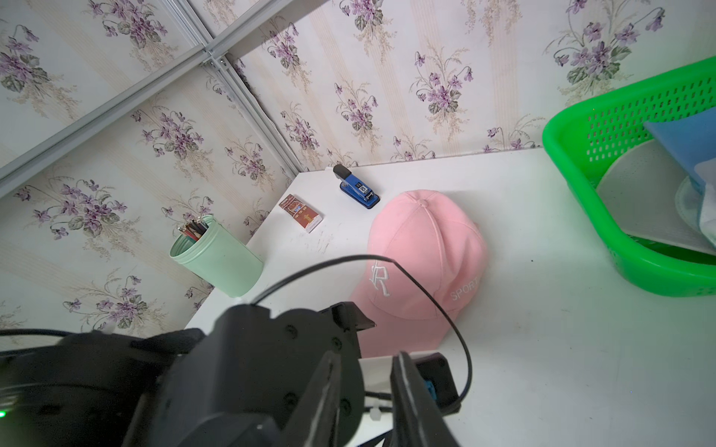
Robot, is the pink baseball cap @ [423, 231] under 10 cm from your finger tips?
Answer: no
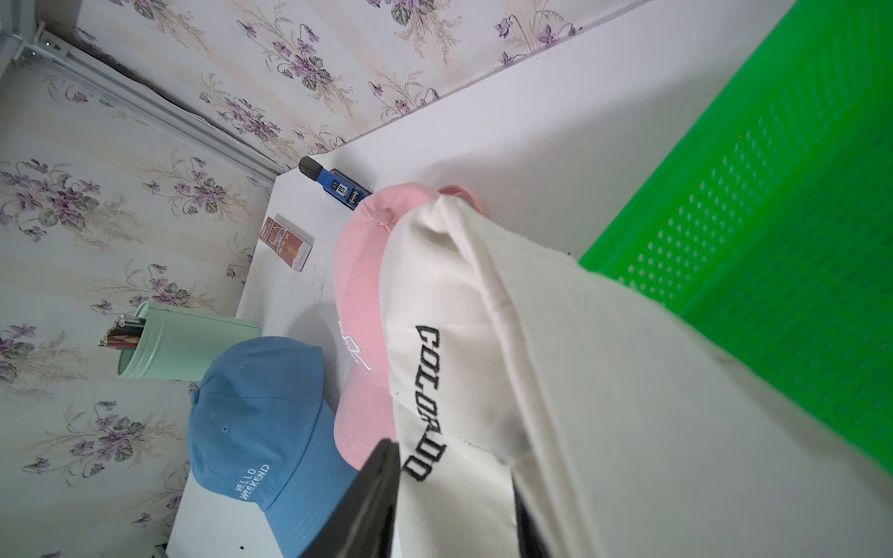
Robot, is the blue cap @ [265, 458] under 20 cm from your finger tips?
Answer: no
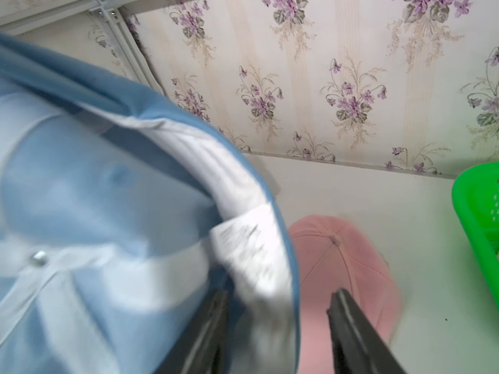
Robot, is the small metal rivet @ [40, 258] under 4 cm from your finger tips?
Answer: no
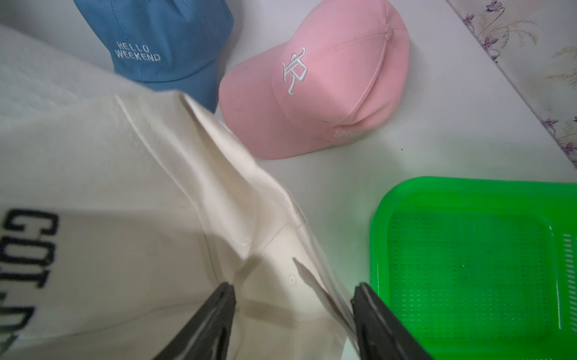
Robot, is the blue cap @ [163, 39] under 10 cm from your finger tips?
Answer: no
